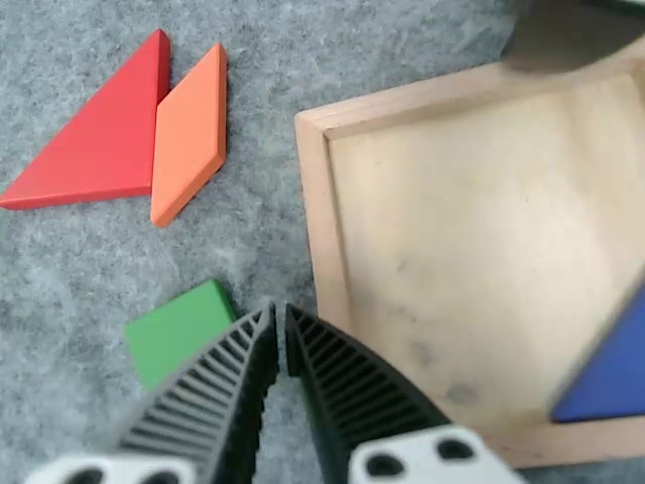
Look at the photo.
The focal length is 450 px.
Question: Which of the surface at [608, 295] and the surface at [213, 32] is at the front, depth-wise?
Answer: the surface at [608, 295]

Question: need distance the surface at [372, 74] to the surface at [334, 332]
Answer: 9.7 cm

Question: Estimate depth: the surface at [9, 394].
Answer: 16.0 cm

Question: From this vantage point, how far off is the surface at [329, 170]?
Answer: 15.4 cm

Question: Let me know whether the surface at [372, 74] is farther from the camera than 20 cm.
Answer: no

Question: Depth reading at the surface at [334, 332]?
Answer: 11.2 cm

Question: What is the distance between the surface at [9, 394] and the surface at [213, 32], measured point to point?
Answer: 15.2 cm

Question: Check: the surface at [206, 150] nearer than 10 cm to camera?
Answer: no

